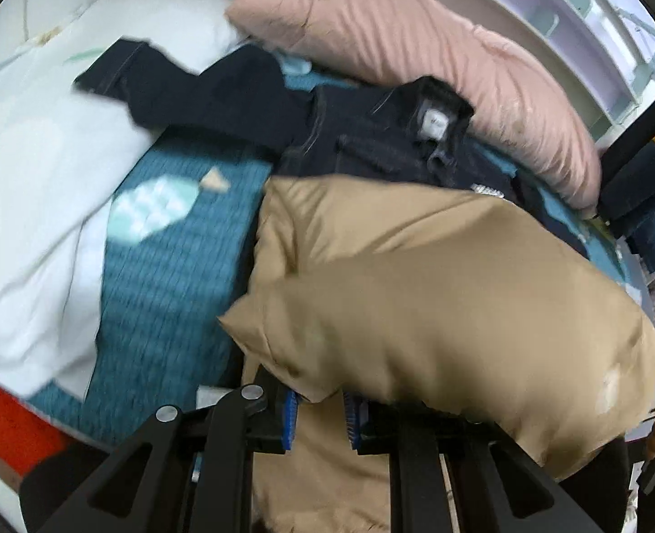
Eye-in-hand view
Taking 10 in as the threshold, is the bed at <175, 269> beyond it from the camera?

no

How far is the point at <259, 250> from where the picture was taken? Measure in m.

approximately 0.191 m

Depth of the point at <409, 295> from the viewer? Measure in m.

approximately 0.074 m

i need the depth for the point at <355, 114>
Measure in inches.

approximately 14.6 in

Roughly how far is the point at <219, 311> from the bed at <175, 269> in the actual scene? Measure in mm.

approximately 51 mm

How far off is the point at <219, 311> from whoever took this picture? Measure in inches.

approximately 7.3 in

